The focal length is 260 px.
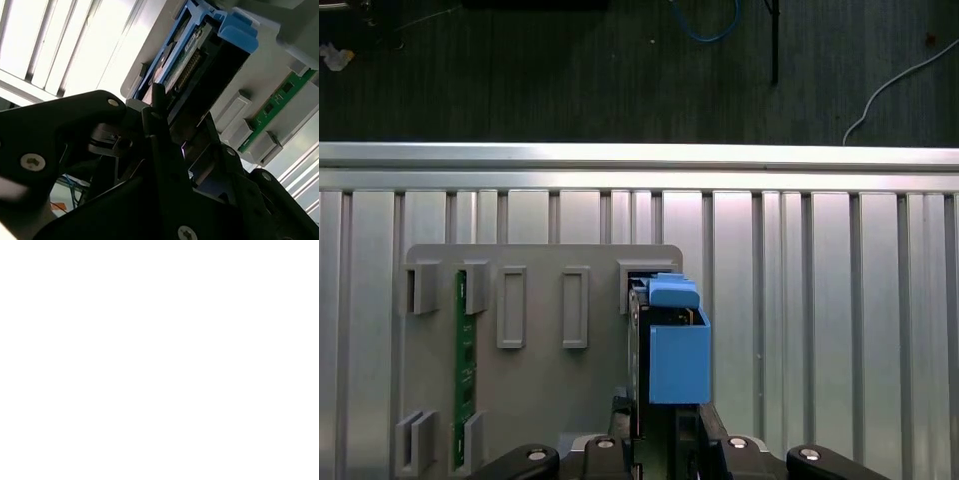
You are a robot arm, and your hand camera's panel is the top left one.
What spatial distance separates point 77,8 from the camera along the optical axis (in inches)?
10.57

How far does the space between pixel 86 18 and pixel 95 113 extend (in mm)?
208

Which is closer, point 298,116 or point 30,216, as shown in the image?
point 30,216

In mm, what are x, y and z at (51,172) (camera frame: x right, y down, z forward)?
(-29, 14, 68)

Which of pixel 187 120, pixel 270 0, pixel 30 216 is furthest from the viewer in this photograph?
pixel 270 0

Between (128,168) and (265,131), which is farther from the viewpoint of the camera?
(265,131)

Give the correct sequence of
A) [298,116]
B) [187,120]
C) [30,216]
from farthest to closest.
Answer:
[298,116] > [187,120] > [30,216]

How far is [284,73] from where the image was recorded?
11.19 inches

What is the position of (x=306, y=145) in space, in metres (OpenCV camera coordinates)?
(0.193, 0.034, 0.337)

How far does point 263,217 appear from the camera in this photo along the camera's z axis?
8.4 cm

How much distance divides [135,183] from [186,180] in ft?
0.06

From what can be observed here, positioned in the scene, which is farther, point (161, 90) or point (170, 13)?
point (170, 13)

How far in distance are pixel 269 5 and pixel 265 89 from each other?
12.7 cm

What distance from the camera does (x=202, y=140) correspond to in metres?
0.13

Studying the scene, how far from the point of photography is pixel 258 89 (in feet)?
0.96

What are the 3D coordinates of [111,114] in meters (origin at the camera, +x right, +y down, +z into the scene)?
(-0.020, -0.002, 0.105)

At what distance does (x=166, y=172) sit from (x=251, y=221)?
30 mm

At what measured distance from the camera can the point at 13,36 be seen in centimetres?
28.4

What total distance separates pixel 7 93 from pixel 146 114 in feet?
0.89

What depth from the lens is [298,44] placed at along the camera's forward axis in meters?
0.14

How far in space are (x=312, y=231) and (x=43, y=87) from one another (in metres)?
0.30

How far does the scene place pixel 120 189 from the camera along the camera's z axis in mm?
79

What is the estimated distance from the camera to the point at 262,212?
0.282 feet
